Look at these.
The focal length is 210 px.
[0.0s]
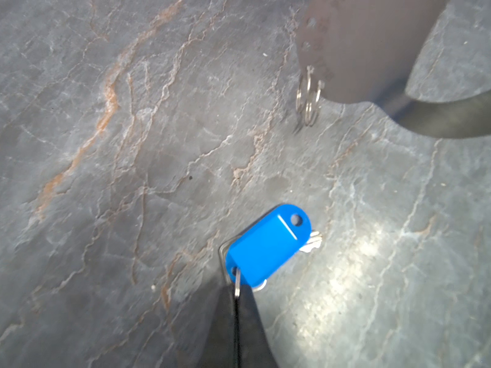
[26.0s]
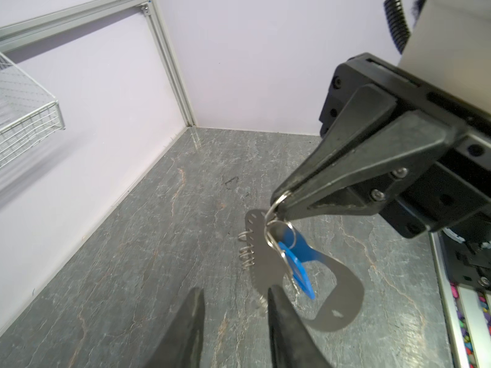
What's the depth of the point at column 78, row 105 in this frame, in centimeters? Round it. 48
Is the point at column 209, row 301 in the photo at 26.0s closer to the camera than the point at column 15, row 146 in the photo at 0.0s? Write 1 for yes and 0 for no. 0
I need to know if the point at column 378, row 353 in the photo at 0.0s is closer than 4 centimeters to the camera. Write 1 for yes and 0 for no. 0
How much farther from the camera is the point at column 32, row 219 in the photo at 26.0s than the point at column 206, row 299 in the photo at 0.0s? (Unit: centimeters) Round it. 32
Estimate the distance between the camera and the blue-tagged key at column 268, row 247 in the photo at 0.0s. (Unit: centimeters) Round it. 10
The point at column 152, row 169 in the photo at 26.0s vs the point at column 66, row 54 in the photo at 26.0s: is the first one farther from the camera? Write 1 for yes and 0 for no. 1
